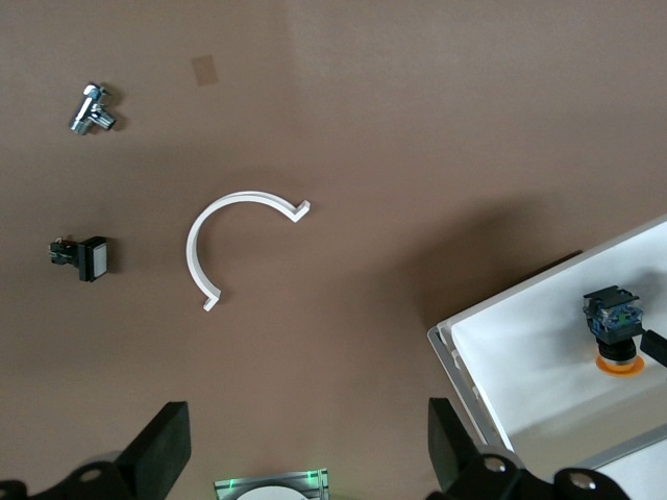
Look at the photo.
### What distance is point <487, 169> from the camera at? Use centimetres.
53.0

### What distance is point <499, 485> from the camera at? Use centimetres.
9.5

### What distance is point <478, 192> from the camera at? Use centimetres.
54.1

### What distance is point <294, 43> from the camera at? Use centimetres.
45.0

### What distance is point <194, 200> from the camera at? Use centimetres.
50.3

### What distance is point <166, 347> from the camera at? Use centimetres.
57.4

